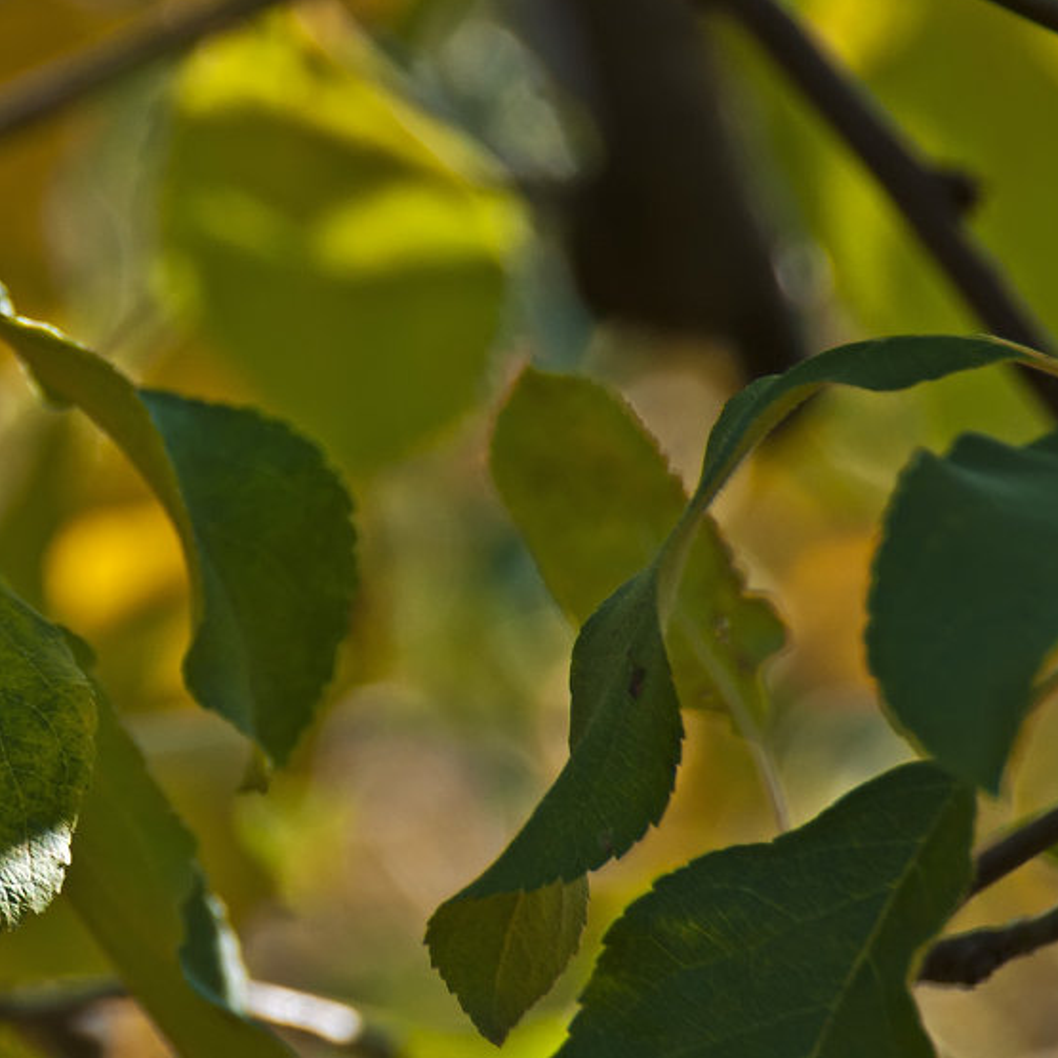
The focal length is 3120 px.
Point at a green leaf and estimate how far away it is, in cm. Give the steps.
Location: (635, 704)
Opposite edges: (458, 996), (851, 344)
Size in the image = sqrt((851 - 458)^2 + (996 - 344)^2) = 761 px
Actual size: about 10.2 cm
Distance from the camera = focal length * actual size / size in the image = 3120 * 10.2 / 761 = 41.8 cm
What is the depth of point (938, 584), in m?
0.37
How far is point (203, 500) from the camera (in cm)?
51.7
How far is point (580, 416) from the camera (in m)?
0.52
